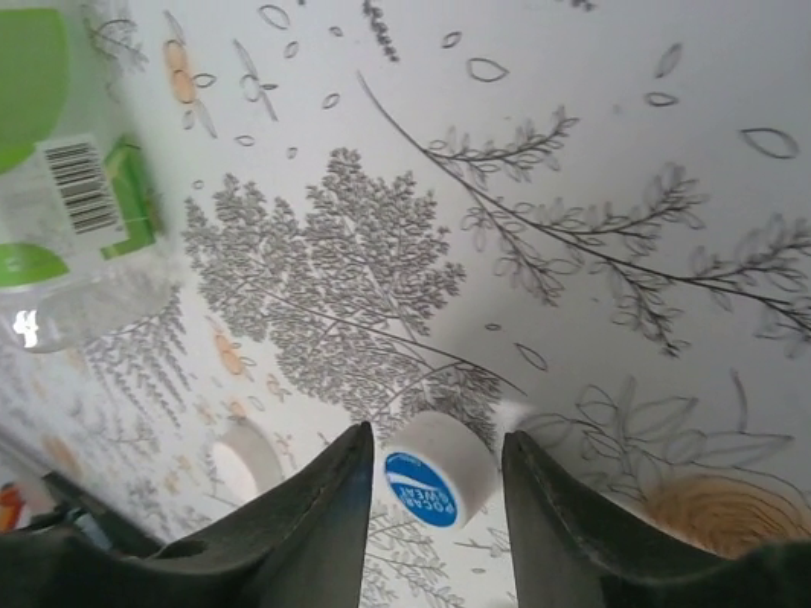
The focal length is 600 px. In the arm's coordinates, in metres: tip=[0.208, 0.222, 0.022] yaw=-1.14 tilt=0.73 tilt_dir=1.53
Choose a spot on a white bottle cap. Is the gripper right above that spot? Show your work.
White bottle cap: pixel (439, 468)
Where the gripper would land: (438, 440)
Offset right in the image ≈ 0.005 m
Offset up in the image ≈ -0.003 m
Image right, in the arm's axes = (cos(yaw), sin(yaw)) = (cos(-1.14), sin(-1.14)) = (0.418, -0.909)
Image up, in the arm's axes = (-sin(yaw), cos(yaw)) = (0.909, 0.418)
Move = offset right × image right + offset up × image up = 0.005 × (0.418, -0.909) + (-0.003) × (0.909, 0.418) = (-0.001, -0.006) m
New position = tip + move = (0.208, 0.222) + (-0.001, -0.006) = (0.207, 0.216) m
Distance to move = √((-0.001)² + (-0.006)²) = 0.006 m
Lined up (within 0.02 m)? 0.006 < 0.02, so yes
